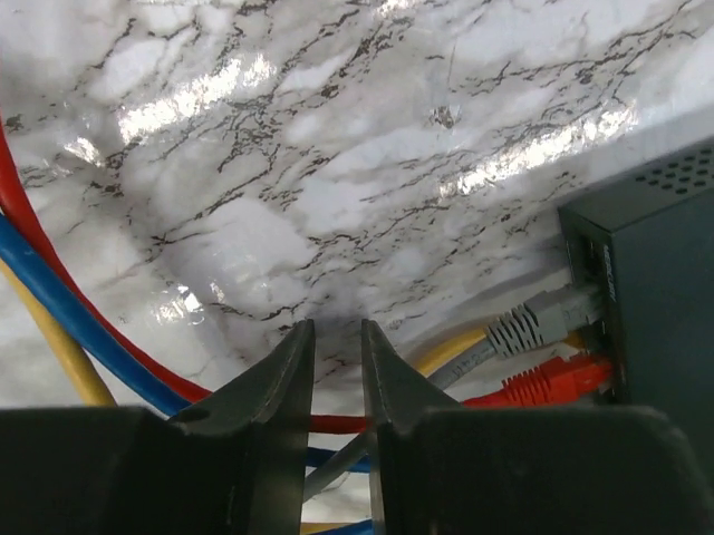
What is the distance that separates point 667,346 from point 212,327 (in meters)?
0.145

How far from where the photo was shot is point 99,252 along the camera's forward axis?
0.441 feet

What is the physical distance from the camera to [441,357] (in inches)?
6.16

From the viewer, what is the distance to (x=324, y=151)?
127 millimetres

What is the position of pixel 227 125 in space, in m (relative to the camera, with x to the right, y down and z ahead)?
(-0.037, -0.041, 0.121)

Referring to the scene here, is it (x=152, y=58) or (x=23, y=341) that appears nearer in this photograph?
(x=152, y=58)

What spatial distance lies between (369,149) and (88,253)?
0.092 m

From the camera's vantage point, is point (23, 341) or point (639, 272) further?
point (23, 341)

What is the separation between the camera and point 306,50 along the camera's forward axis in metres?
0.115

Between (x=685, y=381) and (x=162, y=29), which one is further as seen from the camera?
(x=685, y=381)

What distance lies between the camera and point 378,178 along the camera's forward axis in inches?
5.16

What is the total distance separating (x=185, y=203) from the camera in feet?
0.427

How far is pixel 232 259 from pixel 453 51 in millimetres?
89

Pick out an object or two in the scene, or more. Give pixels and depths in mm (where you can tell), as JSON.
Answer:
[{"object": "grey cable", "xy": [333, 470]}, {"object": "table", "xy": [335, 167], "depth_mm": 129}, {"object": "red plug", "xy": [552, 381], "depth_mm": 140}, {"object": "switch", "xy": [658, 301], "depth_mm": 124}, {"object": "grey plug", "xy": [543, 320], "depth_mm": 132}]

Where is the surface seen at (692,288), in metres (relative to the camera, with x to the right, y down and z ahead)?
(0.095, 0.004, 0.123)

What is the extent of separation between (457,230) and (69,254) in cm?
12.2

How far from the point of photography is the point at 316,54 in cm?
11.6

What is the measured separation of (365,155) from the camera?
0.128 m
